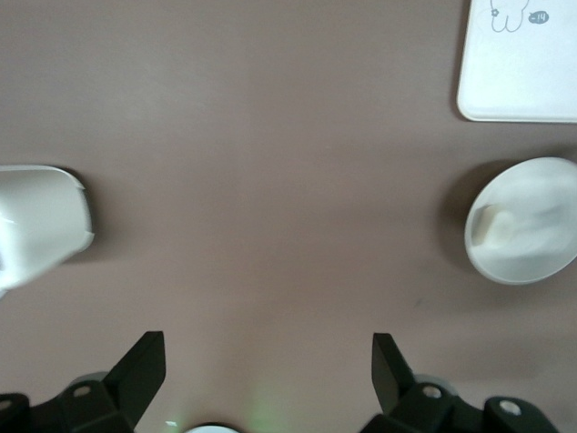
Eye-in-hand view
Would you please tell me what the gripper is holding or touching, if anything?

The gripper is not holding or touching anything.

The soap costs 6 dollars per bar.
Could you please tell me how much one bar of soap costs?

One bar of soap costs 6 dollars.

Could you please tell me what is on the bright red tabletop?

The surface is actually a dull pinkish-beige.

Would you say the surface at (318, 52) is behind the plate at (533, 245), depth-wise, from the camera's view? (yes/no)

no

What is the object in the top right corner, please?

A white tray or board with rounded corners

